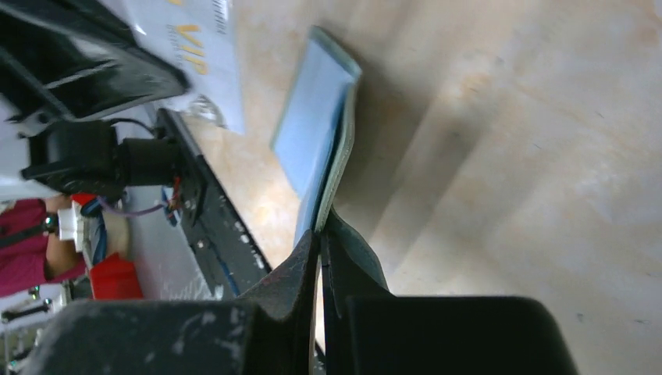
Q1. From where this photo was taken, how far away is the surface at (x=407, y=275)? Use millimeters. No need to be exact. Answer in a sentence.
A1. The surface at (x=407, y=275) sits about 189 millimeters away.

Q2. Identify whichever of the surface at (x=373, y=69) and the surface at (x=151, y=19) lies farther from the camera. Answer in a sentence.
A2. That's the surface at (x=373, y=69).

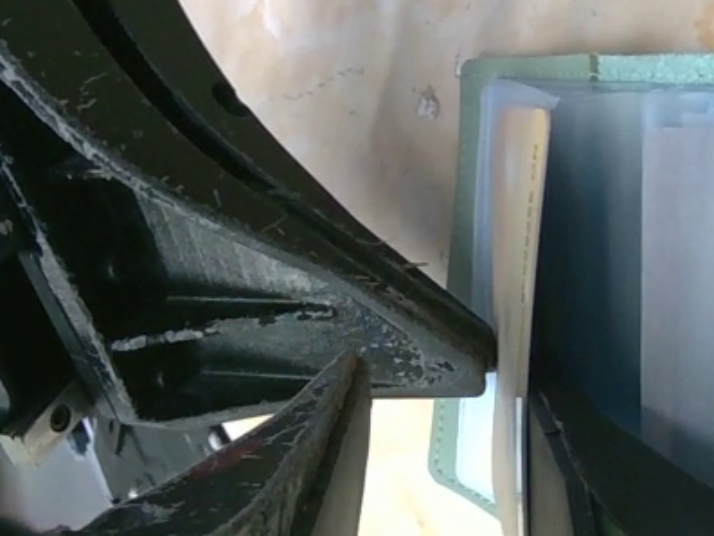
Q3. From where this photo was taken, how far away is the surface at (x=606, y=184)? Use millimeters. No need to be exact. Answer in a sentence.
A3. The surface at (x=606, y=184) sits about 141 millimeters away.

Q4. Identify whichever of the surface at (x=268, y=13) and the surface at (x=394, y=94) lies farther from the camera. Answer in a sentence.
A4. That's the surface at (x=268, y=13).

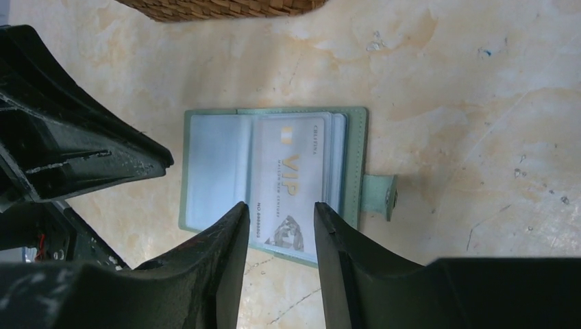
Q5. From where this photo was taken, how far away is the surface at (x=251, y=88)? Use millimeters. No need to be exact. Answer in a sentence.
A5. The surface at (x=251, y=88) sits about 224 millimeters away.

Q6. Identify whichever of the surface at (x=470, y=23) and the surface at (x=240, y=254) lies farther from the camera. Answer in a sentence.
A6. That's the surface at (x=470, y=23).

